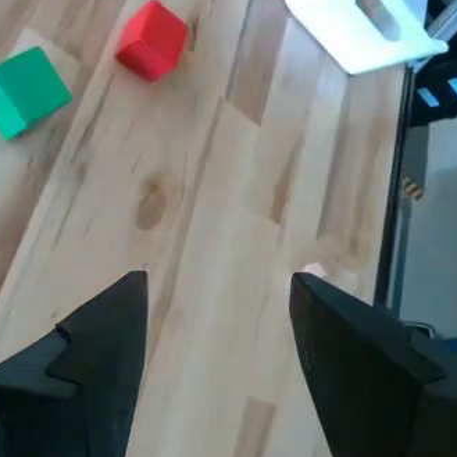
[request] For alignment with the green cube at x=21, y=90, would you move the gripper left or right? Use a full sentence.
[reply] To bring the tool in line with the green cube at x=21, y=90, nudge it left.
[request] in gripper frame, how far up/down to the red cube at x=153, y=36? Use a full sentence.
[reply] In the tool frame, the vertical correction needed to align with the red cube at x=153, y=36 is 6.5 centimetres up.
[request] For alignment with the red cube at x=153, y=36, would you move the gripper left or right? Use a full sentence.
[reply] To bring the tool in line with the red cube at x=153, y=36, nudge it left.
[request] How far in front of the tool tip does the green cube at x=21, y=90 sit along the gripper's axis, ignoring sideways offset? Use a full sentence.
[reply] To be level with the green cube at x=21, y=90, the gripper must still advance 12.1 centimetres.
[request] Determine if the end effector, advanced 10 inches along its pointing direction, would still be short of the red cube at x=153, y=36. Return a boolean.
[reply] false
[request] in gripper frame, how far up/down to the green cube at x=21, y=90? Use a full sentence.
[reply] The up/down move of the end effector in its own frame that lines it up with the green cube at x=21, y=90 is 3.9 centimetres up.
